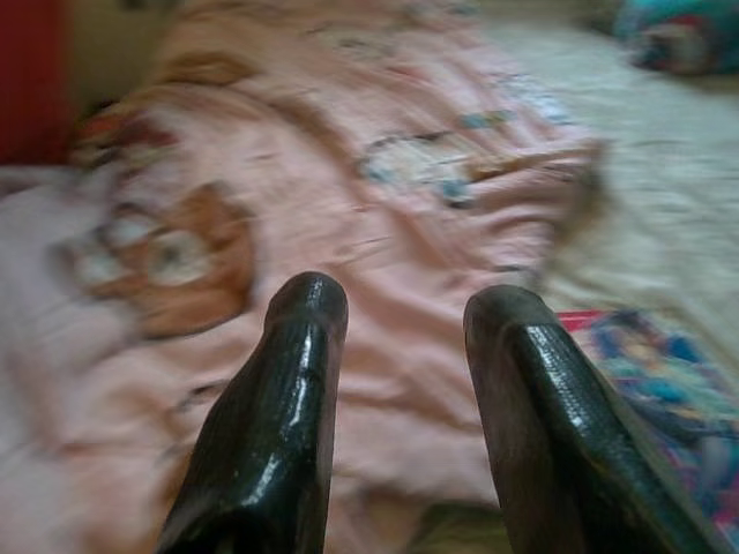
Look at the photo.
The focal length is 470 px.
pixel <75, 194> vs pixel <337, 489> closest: pixel <337, 489>
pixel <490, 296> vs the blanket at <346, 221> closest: pixel <490, 296>
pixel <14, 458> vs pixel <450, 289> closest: pixel <14, 458>
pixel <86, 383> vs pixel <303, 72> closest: pixel <86, 383>
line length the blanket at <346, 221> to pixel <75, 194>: 316 mm
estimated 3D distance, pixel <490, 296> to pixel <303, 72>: 815 mm
